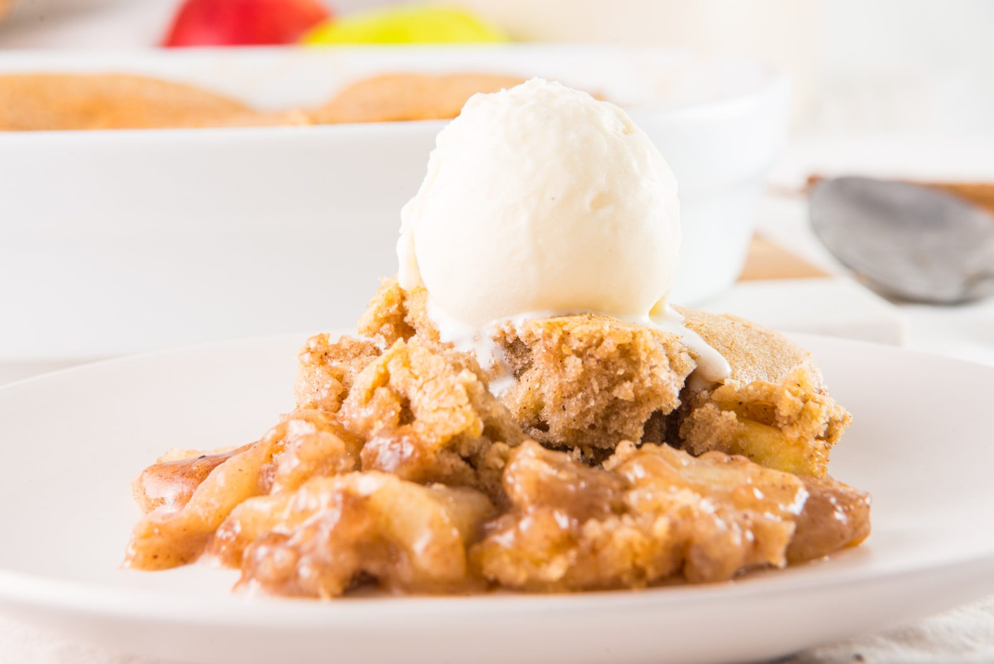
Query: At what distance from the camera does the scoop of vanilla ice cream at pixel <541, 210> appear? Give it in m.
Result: roughly 0.335 meters
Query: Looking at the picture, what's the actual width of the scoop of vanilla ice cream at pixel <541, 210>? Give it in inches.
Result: roughly 2.0 inches
